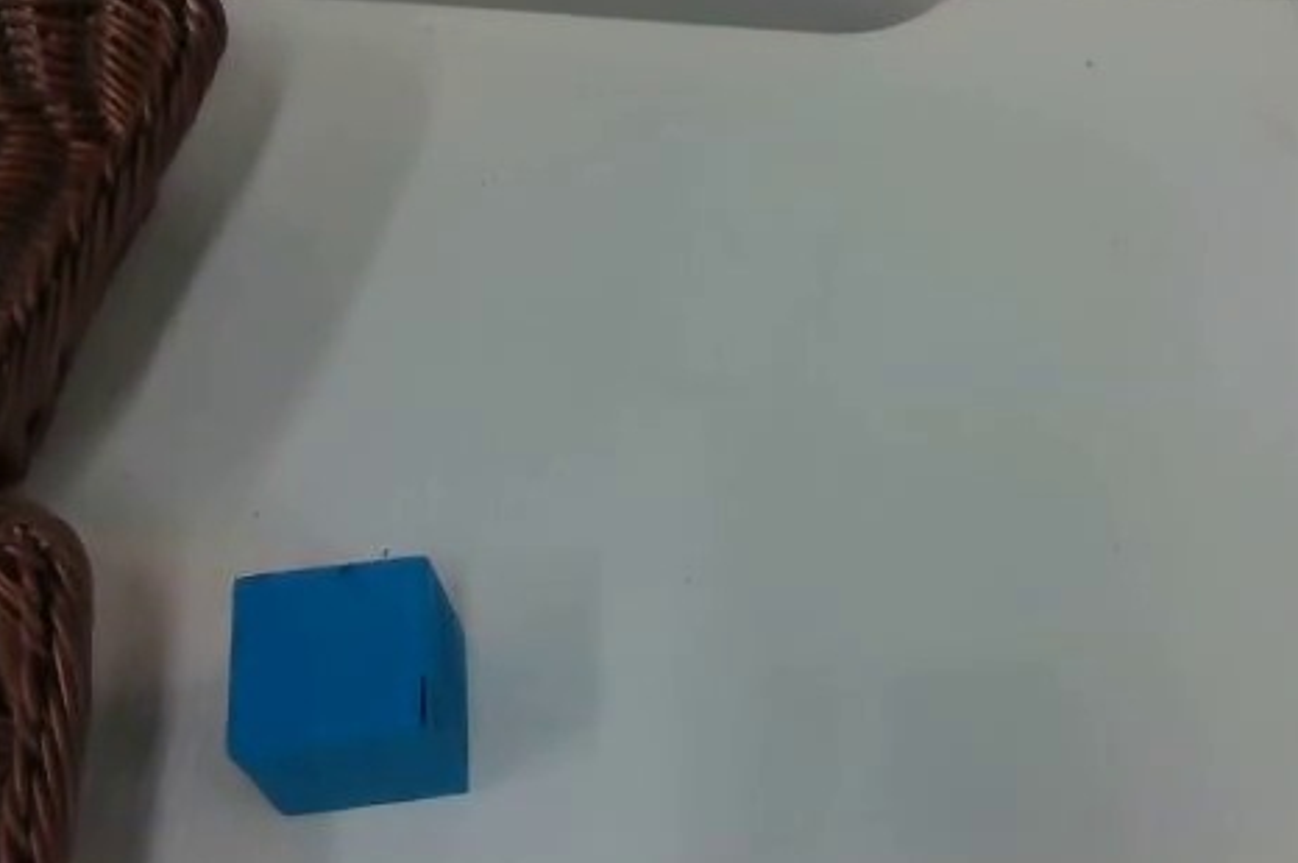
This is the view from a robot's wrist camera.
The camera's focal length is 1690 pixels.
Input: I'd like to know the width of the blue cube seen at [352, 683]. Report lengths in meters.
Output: 0.067
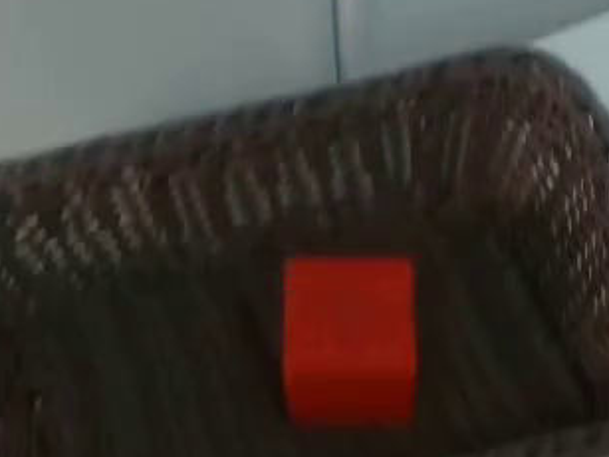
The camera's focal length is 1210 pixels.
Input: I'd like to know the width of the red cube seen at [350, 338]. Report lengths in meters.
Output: 0.050
